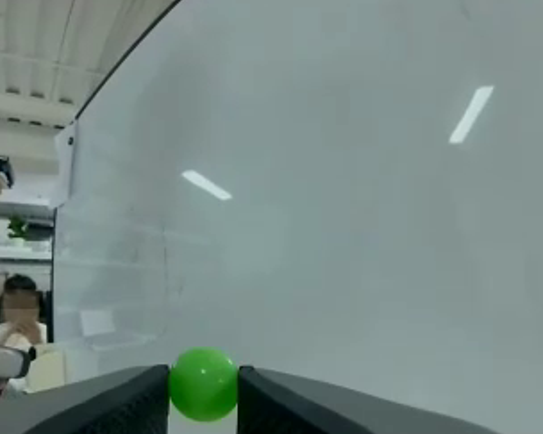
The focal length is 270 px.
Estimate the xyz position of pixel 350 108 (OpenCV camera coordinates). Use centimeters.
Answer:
(8.1, -10.7, 26.3)

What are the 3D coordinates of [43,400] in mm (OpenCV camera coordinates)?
(-64, 55, 50)

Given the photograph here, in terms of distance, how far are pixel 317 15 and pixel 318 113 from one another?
0.14 meters

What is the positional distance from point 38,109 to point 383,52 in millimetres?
3061

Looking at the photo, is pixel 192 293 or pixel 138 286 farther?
pixel 138 286

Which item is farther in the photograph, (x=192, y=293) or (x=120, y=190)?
(x=120, y=190)

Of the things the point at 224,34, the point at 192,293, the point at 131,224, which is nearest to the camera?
the point at 192,293

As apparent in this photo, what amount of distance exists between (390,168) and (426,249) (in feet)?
0.24

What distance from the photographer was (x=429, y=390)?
0.618 ft

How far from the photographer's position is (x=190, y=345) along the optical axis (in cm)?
32.4

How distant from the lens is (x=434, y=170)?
21.7 cm

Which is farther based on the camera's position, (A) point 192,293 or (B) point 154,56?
(B) point 154,56

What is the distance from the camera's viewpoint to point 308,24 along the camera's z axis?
0.30 meters

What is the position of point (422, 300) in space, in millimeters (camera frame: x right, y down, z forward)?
(124, 65, 207)

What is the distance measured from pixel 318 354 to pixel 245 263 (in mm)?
123

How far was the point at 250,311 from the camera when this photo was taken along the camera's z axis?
0.941ft

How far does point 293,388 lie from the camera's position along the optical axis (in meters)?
0.08

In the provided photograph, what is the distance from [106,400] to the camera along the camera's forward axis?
6.1 cm

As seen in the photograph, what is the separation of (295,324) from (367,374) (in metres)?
0.08

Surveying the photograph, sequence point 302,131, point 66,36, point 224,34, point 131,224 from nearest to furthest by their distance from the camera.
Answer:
point 302,131 < point 224,34 < point 131,224 < point 66,36

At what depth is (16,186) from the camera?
213.9 centimetres

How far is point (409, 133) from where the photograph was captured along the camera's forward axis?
23.2 cm

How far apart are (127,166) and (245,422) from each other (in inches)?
20.28
